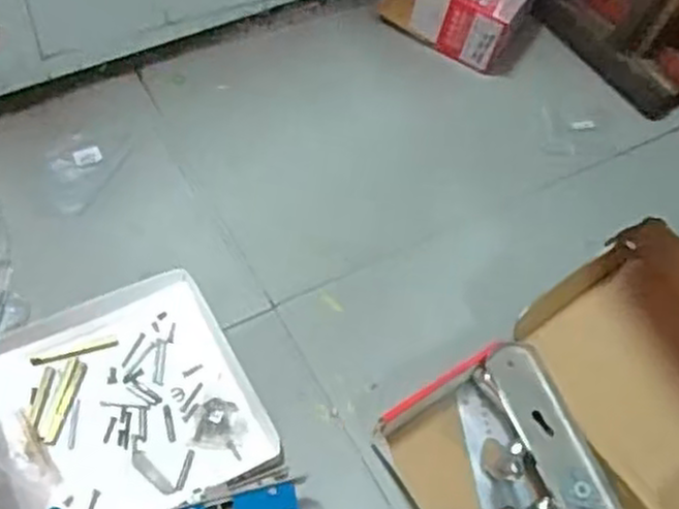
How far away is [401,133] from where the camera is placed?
96.1 centimetres

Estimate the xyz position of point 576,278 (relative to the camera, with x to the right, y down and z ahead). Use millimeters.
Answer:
(219, 22, 751)

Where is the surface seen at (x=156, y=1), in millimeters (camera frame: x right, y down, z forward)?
(-210, -290, 910)

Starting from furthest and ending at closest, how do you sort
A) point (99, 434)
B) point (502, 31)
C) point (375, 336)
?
1. point (502, 31)
2. point (375, 336)
3. point (99, 434)

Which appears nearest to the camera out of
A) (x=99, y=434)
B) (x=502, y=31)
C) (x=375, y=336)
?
(x=99, y=434)

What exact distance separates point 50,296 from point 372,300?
0.327 metres

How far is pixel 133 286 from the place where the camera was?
81.1 centimetres

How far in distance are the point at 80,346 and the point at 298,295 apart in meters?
0.222

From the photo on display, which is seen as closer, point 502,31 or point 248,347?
point 248,347

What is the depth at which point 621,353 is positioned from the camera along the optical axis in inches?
29.95

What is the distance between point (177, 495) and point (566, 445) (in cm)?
34.9

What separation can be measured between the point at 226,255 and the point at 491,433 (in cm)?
32.5

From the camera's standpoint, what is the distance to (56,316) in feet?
2.564

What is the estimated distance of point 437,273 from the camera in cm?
82.3

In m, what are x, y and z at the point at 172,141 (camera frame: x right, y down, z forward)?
(-0.195, -0.131, 0.919)

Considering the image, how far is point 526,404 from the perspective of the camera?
0.723 meters

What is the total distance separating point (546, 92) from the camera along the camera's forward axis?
3.272ft

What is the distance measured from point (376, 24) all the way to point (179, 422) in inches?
22.15

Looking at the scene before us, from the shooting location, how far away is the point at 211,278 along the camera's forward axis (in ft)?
2.693

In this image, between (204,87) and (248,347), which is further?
(204,87)

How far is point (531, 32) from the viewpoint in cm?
105.7

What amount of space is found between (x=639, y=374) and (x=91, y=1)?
0.685m

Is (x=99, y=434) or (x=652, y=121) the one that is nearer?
(x=99, y=434)
